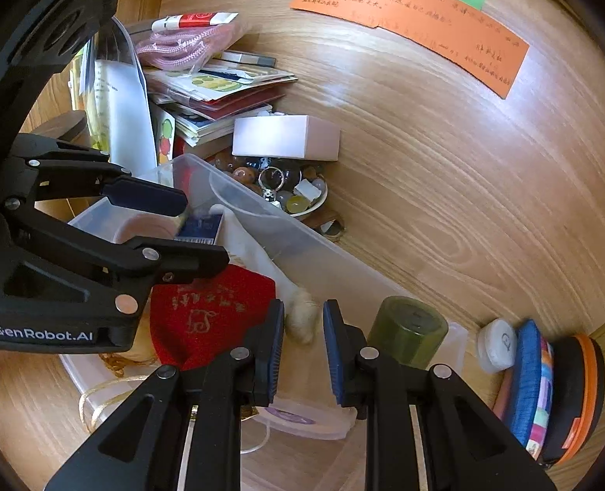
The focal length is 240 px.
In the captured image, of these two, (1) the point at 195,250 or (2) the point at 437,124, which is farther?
(2) the point at 437,124

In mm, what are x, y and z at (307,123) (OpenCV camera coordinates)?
(3, -86, 153)

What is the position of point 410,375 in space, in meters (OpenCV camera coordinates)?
(0.037, 0.044, 0.067)

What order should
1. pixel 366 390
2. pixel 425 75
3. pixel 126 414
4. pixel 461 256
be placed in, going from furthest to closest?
pixel 461 256 > pixel 425 75 > pixel 366 390 > pixel 126 414

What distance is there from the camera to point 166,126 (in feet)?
0.518

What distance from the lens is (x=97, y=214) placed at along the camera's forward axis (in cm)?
12.2

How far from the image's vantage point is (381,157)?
0.670ft

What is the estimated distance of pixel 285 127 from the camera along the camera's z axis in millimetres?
161

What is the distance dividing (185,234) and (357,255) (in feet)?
0.590

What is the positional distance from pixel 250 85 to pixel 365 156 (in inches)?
4.81

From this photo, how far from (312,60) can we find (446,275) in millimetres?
260

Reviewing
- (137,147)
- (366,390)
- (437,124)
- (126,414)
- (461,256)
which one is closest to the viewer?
(126,414)

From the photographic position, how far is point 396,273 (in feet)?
0.838

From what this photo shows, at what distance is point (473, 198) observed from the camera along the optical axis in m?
0.174

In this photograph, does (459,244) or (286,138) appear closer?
(286,138)

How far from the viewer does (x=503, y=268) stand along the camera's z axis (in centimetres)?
18.5

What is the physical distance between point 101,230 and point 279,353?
0.500 feet

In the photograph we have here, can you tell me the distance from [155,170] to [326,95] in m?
0.165

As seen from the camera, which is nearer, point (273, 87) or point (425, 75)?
point (425, 75)

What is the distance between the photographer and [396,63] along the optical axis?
0.474ft

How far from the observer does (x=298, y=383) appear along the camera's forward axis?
0.104 meters

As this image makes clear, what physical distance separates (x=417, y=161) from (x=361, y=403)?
0.195 m

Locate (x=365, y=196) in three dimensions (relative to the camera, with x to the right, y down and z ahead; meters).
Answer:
(0.064, -0.050, 0.236)
